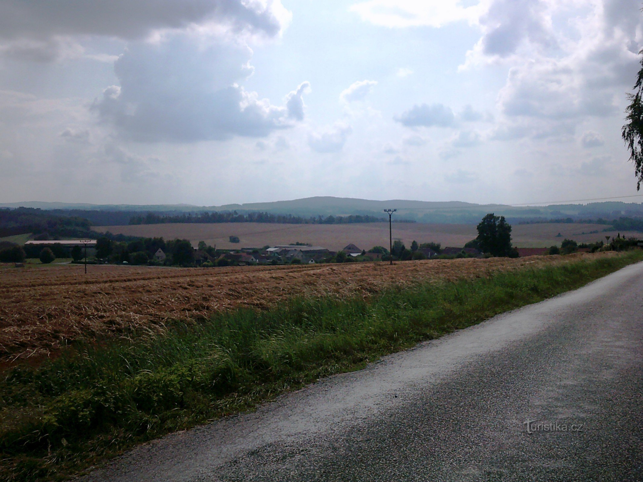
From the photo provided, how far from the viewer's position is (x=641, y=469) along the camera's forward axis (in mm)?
3809

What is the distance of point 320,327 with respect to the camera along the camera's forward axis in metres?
9.61

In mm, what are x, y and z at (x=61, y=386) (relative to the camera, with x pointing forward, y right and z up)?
(6895, -3965, -2227)

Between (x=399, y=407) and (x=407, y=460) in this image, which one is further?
(x=399, y=407)

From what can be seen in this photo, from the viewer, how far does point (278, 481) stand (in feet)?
12.5

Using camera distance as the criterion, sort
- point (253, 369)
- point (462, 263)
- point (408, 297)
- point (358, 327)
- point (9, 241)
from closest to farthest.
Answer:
point (253, 369) < point (358, 327) < point (408, 297) < point (462, 263) < point (9, 241)

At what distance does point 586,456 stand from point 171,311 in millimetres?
11914

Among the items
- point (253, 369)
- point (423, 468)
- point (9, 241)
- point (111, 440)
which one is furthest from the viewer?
point (9, 241)

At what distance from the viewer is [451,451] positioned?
421 centimetres

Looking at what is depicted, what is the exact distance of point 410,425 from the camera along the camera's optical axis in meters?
4.79

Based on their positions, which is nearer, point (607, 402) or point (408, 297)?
point (607, 402)

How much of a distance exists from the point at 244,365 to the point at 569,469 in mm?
4678

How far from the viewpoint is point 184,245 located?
5741 cm

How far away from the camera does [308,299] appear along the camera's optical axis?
11805mm

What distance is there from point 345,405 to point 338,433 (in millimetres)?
821

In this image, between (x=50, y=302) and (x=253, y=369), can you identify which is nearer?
(x=253, y=369)

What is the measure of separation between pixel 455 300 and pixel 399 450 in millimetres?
9487

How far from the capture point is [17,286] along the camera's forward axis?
69.8 feet

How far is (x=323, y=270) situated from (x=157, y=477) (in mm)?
26387

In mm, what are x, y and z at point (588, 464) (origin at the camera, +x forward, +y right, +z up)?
(3898, 2307, -1934)

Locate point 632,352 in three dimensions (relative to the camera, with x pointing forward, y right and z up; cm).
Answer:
(730, 503, -181)

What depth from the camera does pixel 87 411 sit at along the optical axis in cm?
526

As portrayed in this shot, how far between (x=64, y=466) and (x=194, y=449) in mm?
1233
